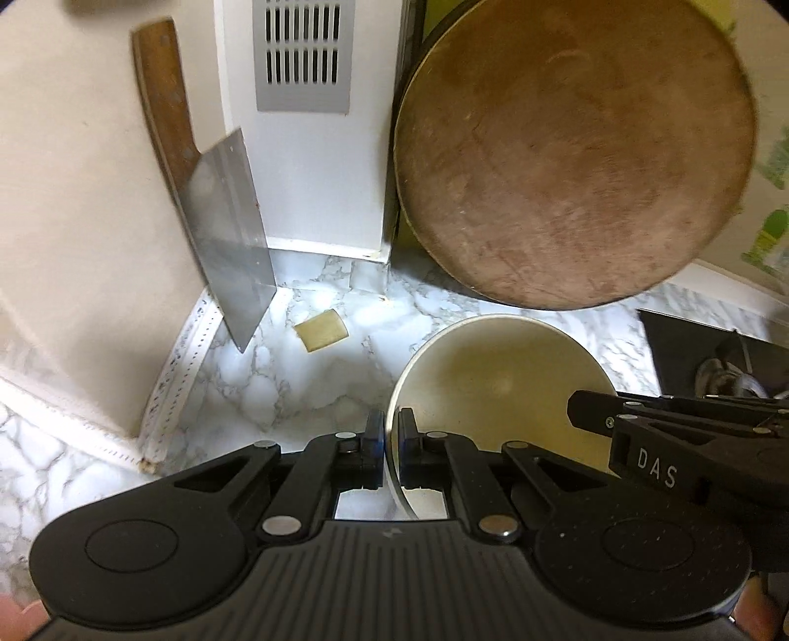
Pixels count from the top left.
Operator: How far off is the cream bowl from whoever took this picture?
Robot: 0.195 m
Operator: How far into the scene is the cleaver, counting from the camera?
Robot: 0.277 m
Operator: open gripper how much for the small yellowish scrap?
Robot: 0.046 m
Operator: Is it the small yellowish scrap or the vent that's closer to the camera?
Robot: The vent
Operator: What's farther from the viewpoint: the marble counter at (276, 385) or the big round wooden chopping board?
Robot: The marble counter
